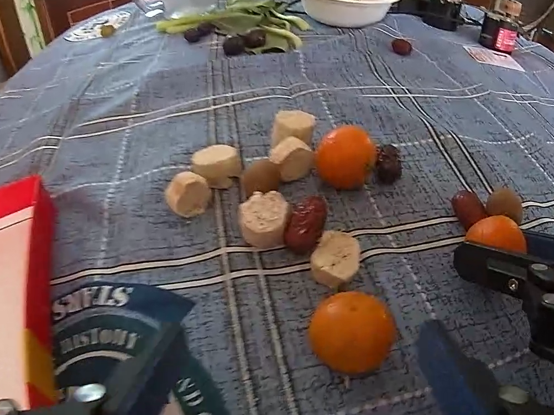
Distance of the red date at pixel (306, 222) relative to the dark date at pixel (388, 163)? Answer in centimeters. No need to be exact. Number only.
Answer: 7
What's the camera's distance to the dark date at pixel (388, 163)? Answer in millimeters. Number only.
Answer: 191
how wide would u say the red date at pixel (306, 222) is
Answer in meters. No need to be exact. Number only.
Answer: 0.02
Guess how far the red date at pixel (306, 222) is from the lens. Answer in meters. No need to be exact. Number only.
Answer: 0.16
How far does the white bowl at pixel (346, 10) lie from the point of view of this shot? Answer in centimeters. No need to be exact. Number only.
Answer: 35
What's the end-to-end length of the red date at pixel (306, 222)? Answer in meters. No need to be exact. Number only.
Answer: 0.03
